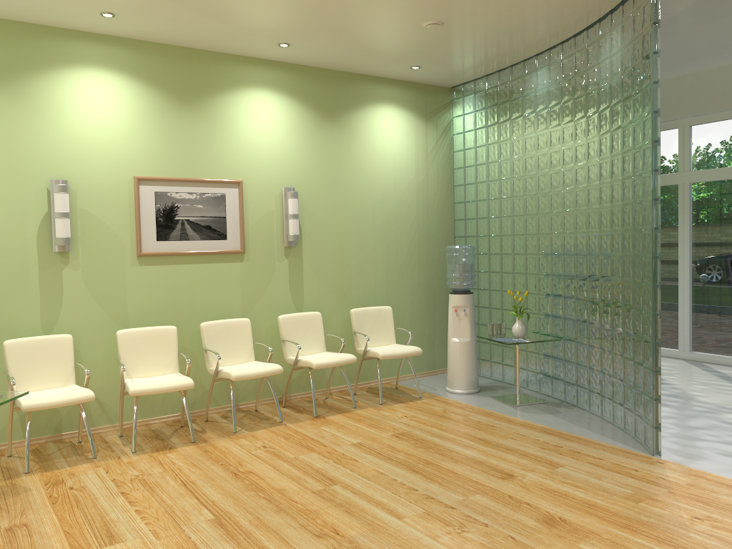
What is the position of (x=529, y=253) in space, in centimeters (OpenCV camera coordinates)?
(166, -21, 643)

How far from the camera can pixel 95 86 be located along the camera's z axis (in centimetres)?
528

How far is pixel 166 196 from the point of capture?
5627mm

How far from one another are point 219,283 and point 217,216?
2.03 feet

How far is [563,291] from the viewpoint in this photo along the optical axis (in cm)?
595

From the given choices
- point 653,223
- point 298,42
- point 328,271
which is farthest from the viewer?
point 328,271

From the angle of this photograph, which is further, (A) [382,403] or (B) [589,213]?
(A) [382,403]

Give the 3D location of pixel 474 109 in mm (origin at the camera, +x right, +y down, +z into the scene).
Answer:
(1216, -1850, 7117)

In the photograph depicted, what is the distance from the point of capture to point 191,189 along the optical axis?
5757 mm

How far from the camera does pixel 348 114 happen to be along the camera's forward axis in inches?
262

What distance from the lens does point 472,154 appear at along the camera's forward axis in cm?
719

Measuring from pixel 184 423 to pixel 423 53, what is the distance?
160 inches

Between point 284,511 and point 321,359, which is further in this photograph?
point 321,359

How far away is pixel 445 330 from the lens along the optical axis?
7.49m

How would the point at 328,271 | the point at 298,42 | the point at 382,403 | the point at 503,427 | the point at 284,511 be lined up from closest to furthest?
the point at 284,511 → the point at 503,427 → the point at 298,42 → the point at 382,403 → the point at 328,271

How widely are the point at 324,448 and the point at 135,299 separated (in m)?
2.14

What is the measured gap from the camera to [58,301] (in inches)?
204

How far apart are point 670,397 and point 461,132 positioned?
3580 millimetres

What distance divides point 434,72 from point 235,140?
2283 mm

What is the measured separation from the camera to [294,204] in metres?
6.18

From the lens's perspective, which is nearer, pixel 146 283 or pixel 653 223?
pixel 653 223

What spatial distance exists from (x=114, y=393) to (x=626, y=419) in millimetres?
4230

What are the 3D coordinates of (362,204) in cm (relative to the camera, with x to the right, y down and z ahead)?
(-3, -75, 679)
